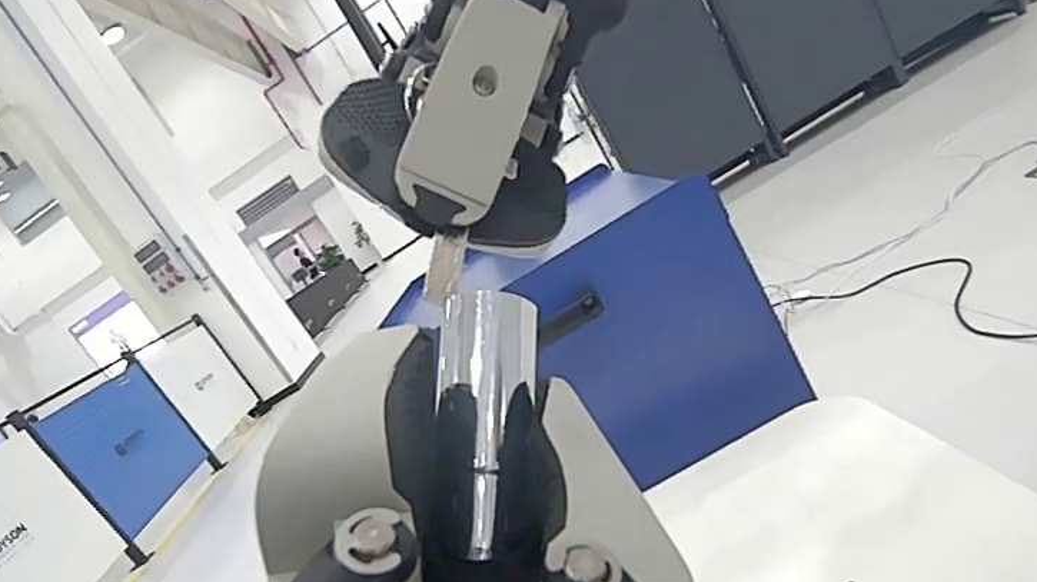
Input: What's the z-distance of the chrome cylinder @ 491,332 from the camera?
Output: Somewhere near 12.8 cm.
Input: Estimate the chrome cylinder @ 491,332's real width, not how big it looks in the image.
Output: 1.6 cm
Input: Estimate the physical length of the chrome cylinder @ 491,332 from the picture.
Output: It comes to about 5.0 cm.
